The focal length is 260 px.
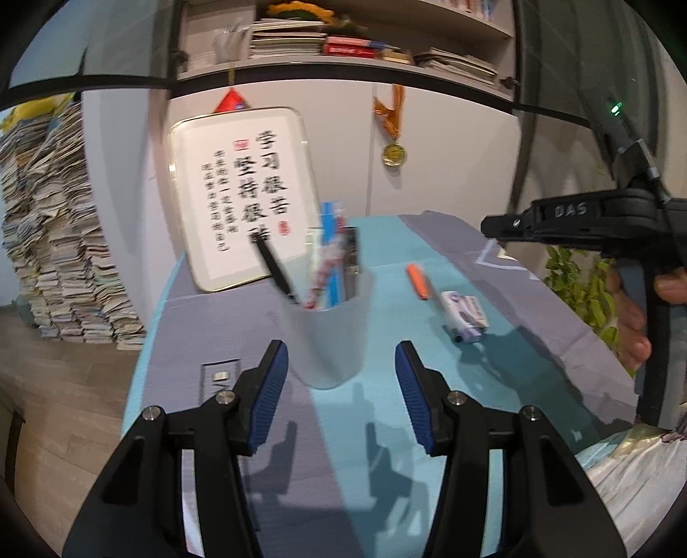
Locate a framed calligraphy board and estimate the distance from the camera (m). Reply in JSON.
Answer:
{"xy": [244, 197], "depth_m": 0.316}

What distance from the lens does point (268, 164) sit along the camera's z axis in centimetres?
32.4

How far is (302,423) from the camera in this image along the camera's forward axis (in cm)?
18.5

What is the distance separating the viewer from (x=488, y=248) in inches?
17.33

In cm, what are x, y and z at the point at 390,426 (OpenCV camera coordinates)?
(3.6, 11.6, 18.4)

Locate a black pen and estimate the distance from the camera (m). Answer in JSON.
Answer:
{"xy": [275, 271], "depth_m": 0.175}

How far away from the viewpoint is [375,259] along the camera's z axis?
392 mm

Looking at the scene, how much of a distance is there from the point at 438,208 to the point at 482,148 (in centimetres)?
25.2

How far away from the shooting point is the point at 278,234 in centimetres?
34.4

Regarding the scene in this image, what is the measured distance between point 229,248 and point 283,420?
0.730ft

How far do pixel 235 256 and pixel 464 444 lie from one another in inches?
12.77

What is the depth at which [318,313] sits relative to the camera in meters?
0.163

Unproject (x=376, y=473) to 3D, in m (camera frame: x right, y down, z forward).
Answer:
(0.022, 0.138, 0.150)

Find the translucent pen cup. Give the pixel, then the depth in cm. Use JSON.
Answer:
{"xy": [328, 326], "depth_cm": 16.9}

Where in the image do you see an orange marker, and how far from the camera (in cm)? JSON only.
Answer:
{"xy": [418, 281], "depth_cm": 33.3}

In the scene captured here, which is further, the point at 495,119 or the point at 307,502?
the point at 495,119

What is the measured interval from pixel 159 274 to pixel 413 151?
789 mm

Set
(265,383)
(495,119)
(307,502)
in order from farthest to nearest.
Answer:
1. (495,119)
2. (307,502)
3. (265,383)

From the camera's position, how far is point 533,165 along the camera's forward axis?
699mm

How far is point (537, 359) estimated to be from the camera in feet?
0.756

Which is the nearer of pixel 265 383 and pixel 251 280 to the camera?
pixel 265 383
